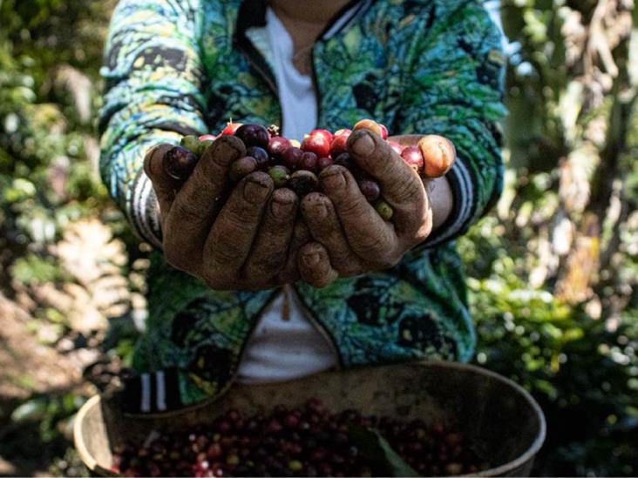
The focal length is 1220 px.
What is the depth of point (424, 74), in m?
0.98
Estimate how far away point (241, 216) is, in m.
0.77
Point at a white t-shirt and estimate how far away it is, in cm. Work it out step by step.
Position in the image: (276, 329)
Endpoints: (276, 16), (284, 379)
Span in the image = sqrt((284 - 276)^2 + (379 - 16)^2) = 363 px
True span ≈ 30.0 cm
Depth = focal length * true span / span in the image = 1220 * 30.0 / 363 = 100.8 cm
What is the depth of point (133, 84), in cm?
95.3
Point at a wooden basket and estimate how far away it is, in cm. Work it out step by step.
Position in the image: (367, 393)
Endpoints: (78, 418), (538, 407)
Span in the image = sqrt((538 - 78)^2 + (418 - 407)^2) = 460 px
True span ≈ 38.1 cm
Depth = focal length * true span / span in the image = 1220 * 38.1 / 460 = 101.0 cm
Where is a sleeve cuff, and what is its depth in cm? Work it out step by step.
Position in the image: (458, 206)
Endpoints: (439, 245), (466, 166)
Span in the image = sqrt((466 - 439)^2 + (245 - 166)^2) = 83 px
True span ≈ 6.2 cm
Depth = focal length * true span / span in the image = 1220 * 6.2 / 83 = 91.1 cm
